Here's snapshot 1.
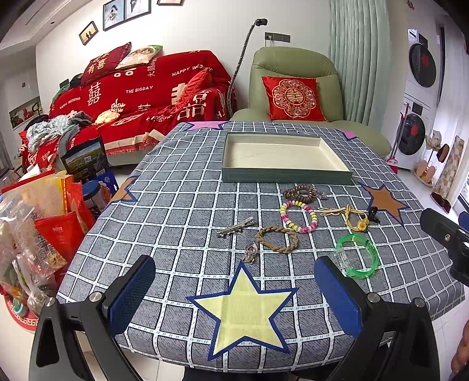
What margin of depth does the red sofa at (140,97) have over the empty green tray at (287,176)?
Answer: Something like 44.8 inches.
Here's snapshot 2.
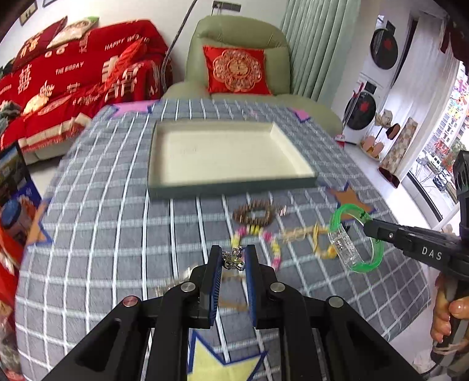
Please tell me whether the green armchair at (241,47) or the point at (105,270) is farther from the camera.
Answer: I'd go with the green armchair at (241,47).
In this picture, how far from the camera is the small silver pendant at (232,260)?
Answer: About 4.9 inches.
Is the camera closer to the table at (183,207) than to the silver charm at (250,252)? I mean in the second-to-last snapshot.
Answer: nope
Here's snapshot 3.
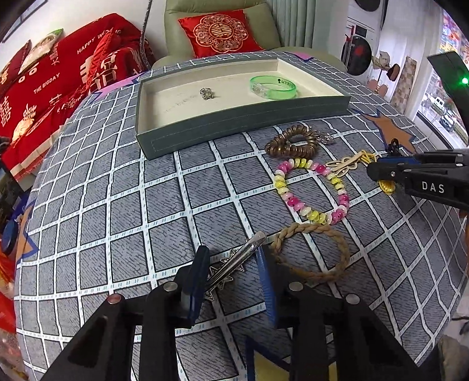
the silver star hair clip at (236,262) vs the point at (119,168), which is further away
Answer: The point at (119,168) lies farther out.
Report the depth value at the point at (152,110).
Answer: The point at (152,110) sits about 9.9 inches away.
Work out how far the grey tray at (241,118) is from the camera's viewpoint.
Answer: Roughly 7.5 inches.
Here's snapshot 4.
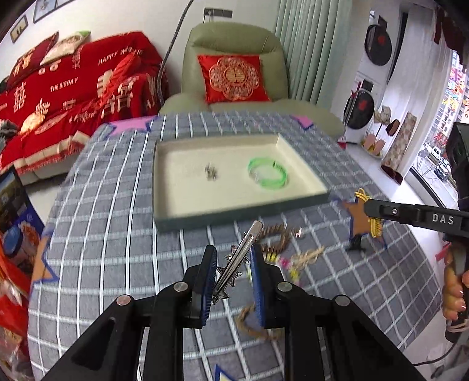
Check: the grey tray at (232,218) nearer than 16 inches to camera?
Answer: yep
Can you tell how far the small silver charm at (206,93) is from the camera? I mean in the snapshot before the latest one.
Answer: I'd say 10.2 inches.
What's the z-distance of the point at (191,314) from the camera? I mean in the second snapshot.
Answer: I'd estimate 2.4 inches.
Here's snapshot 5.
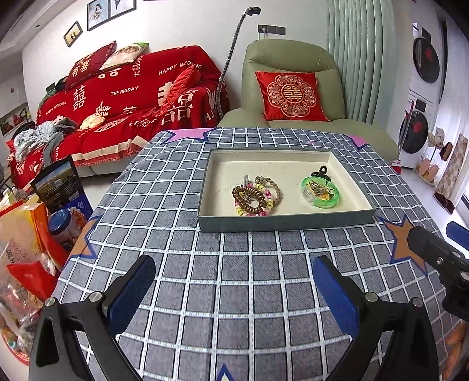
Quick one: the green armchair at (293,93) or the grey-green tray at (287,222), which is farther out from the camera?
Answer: The green armchair sits farther back.
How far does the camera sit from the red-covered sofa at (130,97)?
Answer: It's 53.3 inches away.
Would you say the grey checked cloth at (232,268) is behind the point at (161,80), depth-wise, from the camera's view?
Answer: nope
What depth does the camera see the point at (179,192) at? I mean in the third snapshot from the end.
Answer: Looks like 6.2 inches.
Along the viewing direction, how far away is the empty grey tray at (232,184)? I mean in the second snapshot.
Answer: Somewhere near 10.9 inches.
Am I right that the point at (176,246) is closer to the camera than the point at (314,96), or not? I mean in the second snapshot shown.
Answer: yep
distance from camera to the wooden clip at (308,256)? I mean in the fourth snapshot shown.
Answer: I'd estimate 9.6 inches.
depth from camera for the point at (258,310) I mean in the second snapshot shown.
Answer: The camera is 2.4 inches from the point at (258,310).
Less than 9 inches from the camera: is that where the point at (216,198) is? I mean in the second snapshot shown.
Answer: nope
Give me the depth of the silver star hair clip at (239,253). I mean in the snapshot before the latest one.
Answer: Around 4.8 inches.
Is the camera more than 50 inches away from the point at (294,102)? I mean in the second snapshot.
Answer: nope
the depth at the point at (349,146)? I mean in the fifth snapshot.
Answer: Roughly 20.7 inches.
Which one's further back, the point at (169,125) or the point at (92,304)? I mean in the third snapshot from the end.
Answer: The farther one is the point at (169,125).
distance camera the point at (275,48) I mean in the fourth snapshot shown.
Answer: Roughly 45.0 inches from the viewpoint.
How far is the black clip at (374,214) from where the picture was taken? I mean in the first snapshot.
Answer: I'd say 11.0 inches.
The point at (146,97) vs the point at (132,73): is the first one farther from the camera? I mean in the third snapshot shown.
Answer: nope
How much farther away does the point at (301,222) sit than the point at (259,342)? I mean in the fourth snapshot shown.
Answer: The point at (301,222) is farther by 5.2 inches.
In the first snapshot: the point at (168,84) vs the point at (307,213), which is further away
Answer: Looks like the point at (168,84).
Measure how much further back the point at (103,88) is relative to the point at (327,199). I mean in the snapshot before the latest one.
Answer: 27.0 inches.
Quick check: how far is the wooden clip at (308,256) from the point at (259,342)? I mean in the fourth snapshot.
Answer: Looks like 5.4 inches.
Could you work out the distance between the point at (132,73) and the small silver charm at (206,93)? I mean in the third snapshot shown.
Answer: About 28.6 inches.
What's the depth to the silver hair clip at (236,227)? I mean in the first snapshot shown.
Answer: 11.2 inches, roughly.
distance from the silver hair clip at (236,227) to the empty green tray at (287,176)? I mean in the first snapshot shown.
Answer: ~6.3 inches
